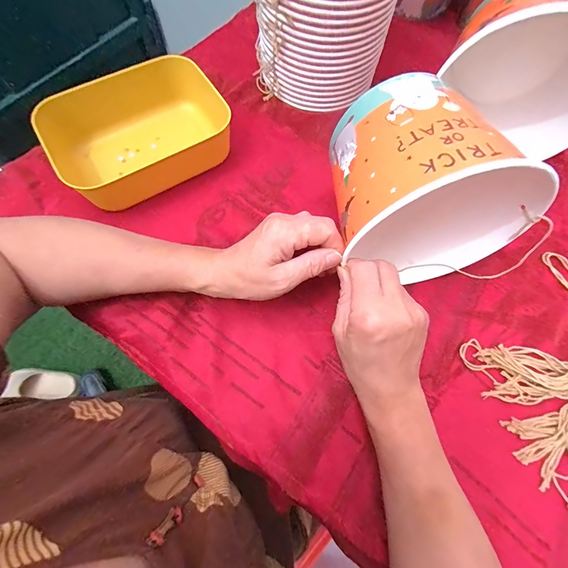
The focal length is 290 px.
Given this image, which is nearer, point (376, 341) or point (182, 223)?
point (376, 341)

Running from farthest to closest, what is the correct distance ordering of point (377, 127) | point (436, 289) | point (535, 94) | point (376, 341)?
point (535, 94) > point (436, 289) > point (377, 127) > point (376, 341)

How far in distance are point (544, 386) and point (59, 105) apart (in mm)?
598

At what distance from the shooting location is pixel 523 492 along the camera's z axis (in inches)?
10.29

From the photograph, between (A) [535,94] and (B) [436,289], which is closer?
(B) [436,289]

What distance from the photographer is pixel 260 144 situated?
0.38 m

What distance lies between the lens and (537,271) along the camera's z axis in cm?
33.6

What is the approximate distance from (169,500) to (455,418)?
0.27 m

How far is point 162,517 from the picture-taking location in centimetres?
21.7

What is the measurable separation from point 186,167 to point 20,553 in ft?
1.10

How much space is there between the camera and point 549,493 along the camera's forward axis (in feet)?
0.85

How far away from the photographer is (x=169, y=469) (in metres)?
0.24

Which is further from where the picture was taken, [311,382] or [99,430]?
[311,382]

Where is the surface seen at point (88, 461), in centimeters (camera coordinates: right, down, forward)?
(-13.6, 12.3, 20.1)

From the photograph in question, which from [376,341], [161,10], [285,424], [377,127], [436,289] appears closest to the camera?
[376,341]

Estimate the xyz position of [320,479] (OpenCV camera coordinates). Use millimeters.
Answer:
(33, 175, 258)

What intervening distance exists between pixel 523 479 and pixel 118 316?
16.50 inches

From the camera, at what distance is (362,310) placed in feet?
0.71

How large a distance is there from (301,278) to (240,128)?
26.3 centimetres

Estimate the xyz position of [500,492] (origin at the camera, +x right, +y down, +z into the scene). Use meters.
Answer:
(0.196, 0.189, 0.262)

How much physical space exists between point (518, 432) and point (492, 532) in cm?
8.9

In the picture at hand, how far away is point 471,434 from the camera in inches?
10.89

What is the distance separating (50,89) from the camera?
12.38 inches
